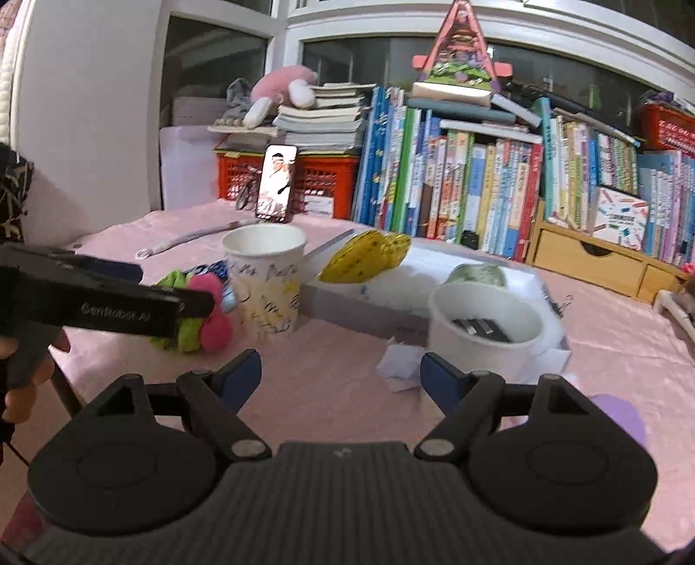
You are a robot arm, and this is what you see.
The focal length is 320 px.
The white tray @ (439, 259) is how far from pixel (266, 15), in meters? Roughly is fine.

approximately 0.87 m

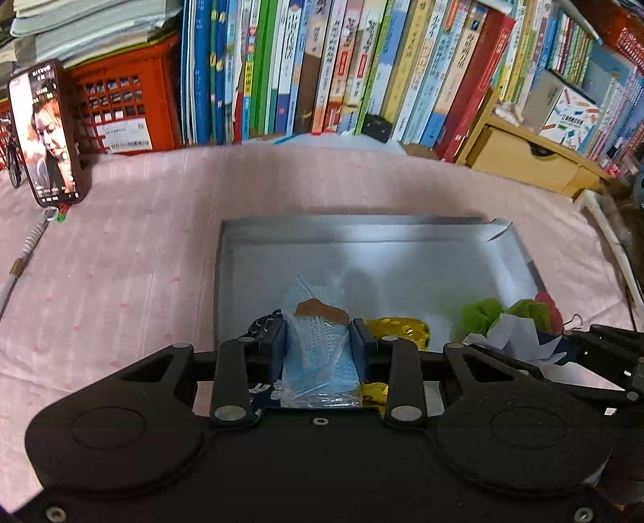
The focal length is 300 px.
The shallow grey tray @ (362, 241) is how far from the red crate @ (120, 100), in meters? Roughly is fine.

approximately 0.29 m

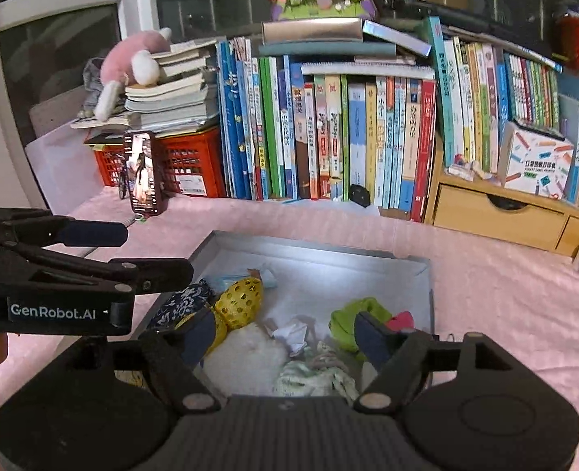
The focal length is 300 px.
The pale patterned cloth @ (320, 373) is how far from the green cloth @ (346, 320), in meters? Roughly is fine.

approximately 0.07 m

